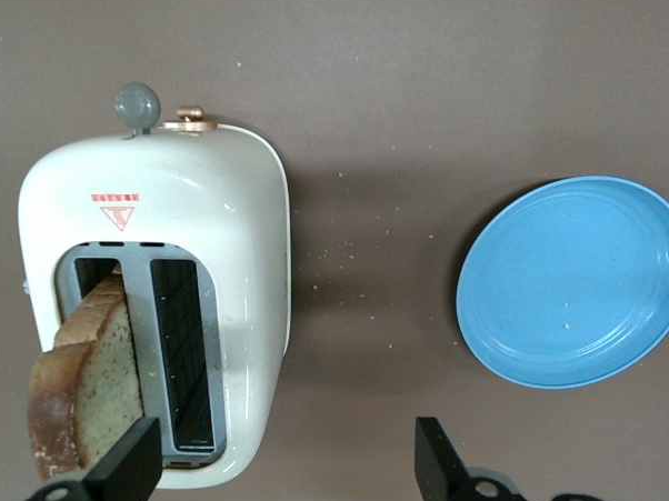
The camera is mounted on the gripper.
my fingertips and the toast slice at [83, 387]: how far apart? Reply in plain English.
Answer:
Looks like 0.101 metres.
